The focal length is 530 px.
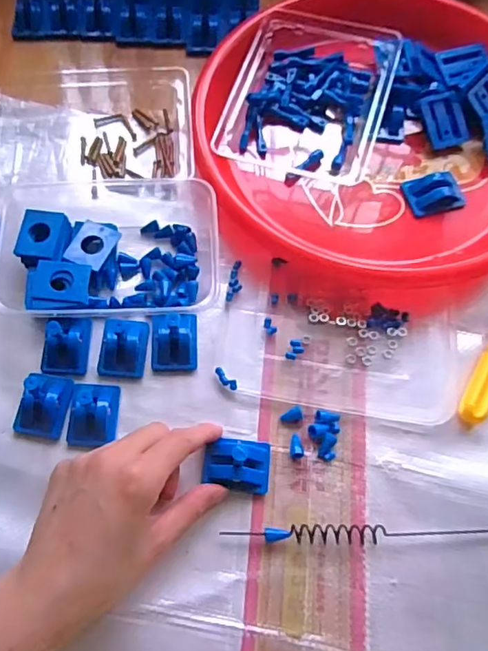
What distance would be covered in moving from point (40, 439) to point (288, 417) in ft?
0.577

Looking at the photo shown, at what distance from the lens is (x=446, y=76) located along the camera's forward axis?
505mm

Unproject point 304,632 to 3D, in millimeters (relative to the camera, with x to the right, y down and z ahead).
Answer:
(35, 186, 326)

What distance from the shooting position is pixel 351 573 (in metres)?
0.345

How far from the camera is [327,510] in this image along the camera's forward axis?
0.359 meters

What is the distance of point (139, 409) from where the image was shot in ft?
1.235

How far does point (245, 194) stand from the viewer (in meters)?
0.441

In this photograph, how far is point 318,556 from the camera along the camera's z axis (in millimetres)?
346

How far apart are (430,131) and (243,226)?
189mm

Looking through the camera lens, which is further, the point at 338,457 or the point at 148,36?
the point at 148,36

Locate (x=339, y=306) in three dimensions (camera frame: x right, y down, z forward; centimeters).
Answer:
(6.9, -1.4, 41.6)

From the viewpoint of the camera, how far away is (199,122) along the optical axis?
1.461 feet

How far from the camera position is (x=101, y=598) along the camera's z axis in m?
0.278

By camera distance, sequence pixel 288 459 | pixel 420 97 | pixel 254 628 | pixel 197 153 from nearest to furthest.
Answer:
pixel 254 628
pixel 288 459
pixel 197 153
pixel 420 97

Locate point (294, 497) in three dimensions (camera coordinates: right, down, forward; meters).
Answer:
(0.032, 0.114, 0.359)

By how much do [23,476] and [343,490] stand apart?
0.218 metres

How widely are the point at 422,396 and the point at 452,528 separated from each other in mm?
88

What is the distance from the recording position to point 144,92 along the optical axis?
487 millimetres

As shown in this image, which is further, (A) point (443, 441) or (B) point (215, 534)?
(A) point (443, 441)

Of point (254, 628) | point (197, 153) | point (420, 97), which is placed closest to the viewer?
point (254, 628)

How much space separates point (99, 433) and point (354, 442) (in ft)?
0.577

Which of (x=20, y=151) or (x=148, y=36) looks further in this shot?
(x=148, y=36)

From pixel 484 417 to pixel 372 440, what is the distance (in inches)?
2.93
